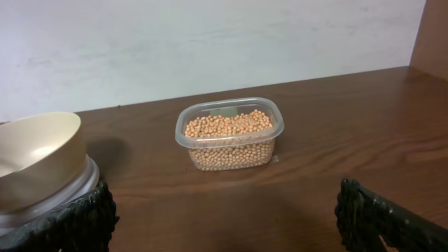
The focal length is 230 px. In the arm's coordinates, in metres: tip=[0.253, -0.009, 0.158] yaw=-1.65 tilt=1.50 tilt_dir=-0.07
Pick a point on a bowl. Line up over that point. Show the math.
Bowl: pixel (43, 144)
Spot straight below the gripper: below the picture
Error right in the picture: about -0.313 m
Error up in the picture: about 0.244 m
Picture right, in the arm's axes = (cos(yaw), sin(yaw)) = (cos(-1.65), sin(-1.65)) = (-0.079, -0.997)
Picture up, in the arm's axes = (-sin(yaw), cos(yaw)) = (0.997, -0.079)
Move = error right * picture right + error up * picture up = -0.313 * (-0.079, -0.997) + 0.244 * (0.997, -0.079) = (0.268, 0.293) m
New position = tip + move = (0.253, -0.009) + (0.268, 0.293) = (0.521, 0.284) m
Distance to move = sqrt(0.268^2 + 0.293^2) = 0.397 m
Lined up to begin with (within 0.02 m)? 0.397 >= 0.02, so no
